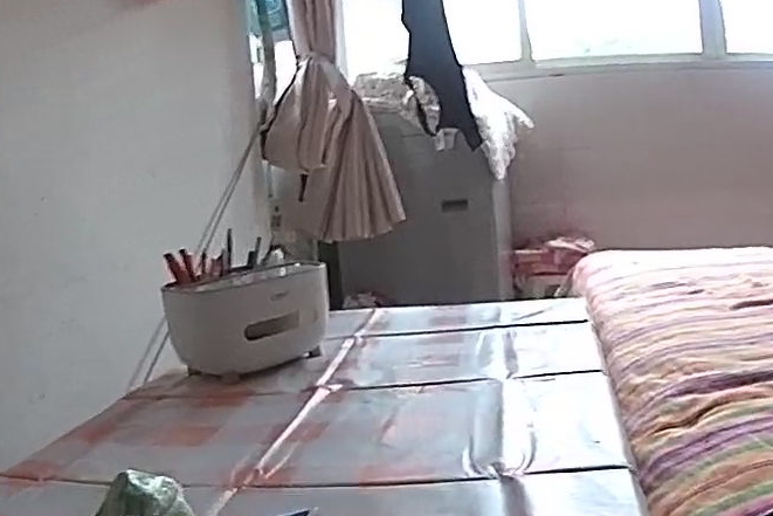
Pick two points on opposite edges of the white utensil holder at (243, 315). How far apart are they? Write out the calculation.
Actual size: about 20.2 cm
Opposite edges: (170, 337), (326, 306)
Apparent size = sqrt((326 - 170)^2 + (337 - 306)^2) = 159 px
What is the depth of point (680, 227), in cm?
276.6
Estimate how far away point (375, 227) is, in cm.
200.9
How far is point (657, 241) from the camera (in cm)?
278.7
